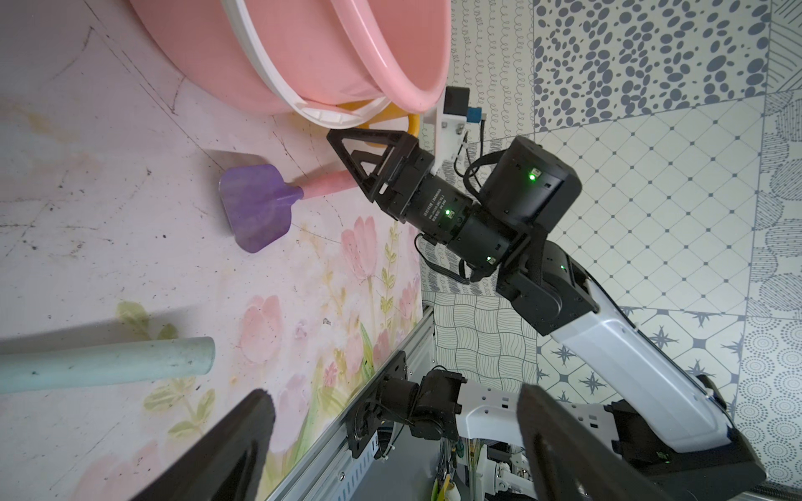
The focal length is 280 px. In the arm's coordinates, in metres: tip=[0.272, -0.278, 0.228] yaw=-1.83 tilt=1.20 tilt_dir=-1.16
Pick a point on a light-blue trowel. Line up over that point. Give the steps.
Light-blue trowel: pixel (109, 364)
Where the gripper would land: (137, 351)
Error right in the image ≈ -0.012 m
Error up in the image ≈ -0.005 m
Image right, in the arm's axes = (cos(yaw), sin(yaw)) = (cos(-1.83), sin(-1.83)) = (-0.256, -0.967)
Image up, in the arm's axes = (-sin(yaw), cos(yaw)) = (0.967, -0.256)
Move = error right × image right + error up × image up = -0.012 × (-0.256, -0.967) + (-0.005) × (0.967, -0.256) = (-0.002, 0.013) m
Target = tip + move = (0.272, -0.278) + (-0.002, 0.013) = (0.270, -0.265) m
Distance to move = √((-0.002)² + 0.013²) = 0.013 m
Lined up before the move (within 0.02 m)? 0.013 < 0.02, so yes
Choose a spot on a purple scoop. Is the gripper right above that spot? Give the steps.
Purple scoop: pixel (255, 208)
Where the gripper would land: (137, 351)
Error right in the image ≈ 0.086 m
Error up in the image ≈ 0.110 m
Image right, in the arm's axes = (cos(yaw), sin(yaw)) = (cos(-1.83), sin(-1.83)) = (-0.256, -0.967)
Image up, in the arm's axes = (-sin(yaw), cos(yaw)) = (0.967, -0.256)
Move = error right × image right + error up × image up = 0.086 × (-0.256, -0.967) + 0.110 × (0.967, -0.256) = (0.084, -0.111) m
Target = tip + move = (0.272, -0.278) + (0.084, -0.111) = (0.356, -0.389) m
Distance to move = √(0.084² + (-0.111)²) = 0.139 m
Lined up (within 0.02 m)? 0.139 ≥ 0.02, so no
